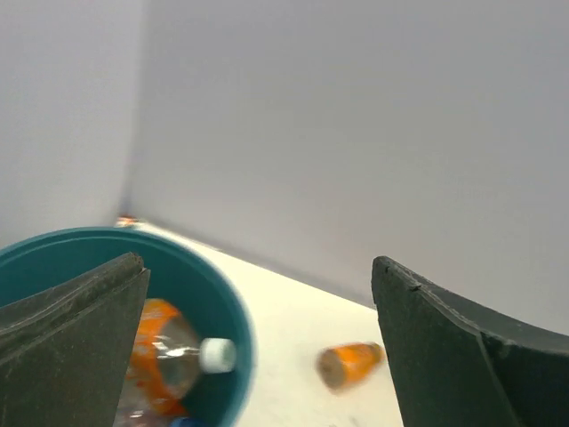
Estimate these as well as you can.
Of the spot at pixel (x=258, y=310) and the spot at pixel (x=490, y=393), the one sitting further away is the spot at pixel (x=258, y=310).
From where the picture was taken, the spot at pixel (x=66, y=197) is about 21.3 in away.
From where the picture was taken, the spot at pixel (x=445, y=370) is about 3.4 in away.
Along the camera's viewing axis, the spot at pixel (x=187, y=40) is 22.7 in out.
